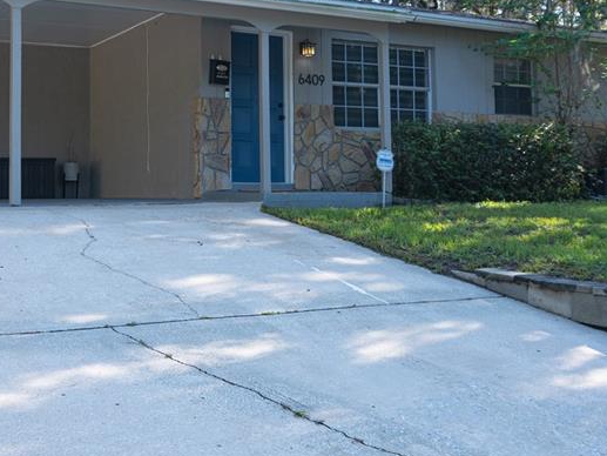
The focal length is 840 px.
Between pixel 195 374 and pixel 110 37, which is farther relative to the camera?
pixel 110 37

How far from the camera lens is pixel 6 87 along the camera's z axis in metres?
13.4

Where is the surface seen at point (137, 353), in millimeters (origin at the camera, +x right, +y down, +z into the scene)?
(-935, 701, 4763)

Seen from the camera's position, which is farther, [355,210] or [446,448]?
[355,210]

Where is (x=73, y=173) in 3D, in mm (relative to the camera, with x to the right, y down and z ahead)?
(-3852, -904, 13795)

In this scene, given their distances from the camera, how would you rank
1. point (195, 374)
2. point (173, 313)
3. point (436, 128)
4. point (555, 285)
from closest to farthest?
point (195, 374) < point (173, 313) < point (555, 285) < point (436, 128)

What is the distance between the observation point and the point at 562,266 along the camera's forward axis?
23.4 ft

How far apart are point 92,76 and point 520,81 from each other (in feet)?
23.9

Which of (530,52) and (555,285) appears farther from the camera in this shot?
(530,52)

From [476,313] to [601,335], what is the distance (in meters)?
0.84

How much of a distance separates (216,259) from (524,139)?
6530mm

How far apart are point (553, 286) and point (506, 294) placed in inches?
17.2

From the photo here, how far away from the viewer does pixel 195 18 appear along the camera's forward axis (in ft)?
36.6

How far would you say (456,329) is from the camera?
19.4ft

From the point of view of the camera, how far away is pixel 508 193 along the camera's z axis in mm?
12074

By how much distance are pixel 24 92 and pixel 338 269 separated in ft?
26.9

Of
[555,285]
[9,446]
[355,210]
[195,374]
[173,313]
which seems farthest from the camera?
[355,210]

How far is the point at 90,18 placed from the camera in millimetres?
11644

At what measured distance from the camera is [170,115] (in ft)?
38.5

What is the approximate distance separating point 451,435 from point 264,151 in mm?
7161

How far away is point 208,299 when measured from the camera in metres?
6.03

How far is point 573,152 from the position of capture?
12933 mm

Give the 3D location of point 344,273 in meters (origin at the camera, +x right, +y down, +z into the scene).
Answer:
(0.33, 0.37, 7.20)
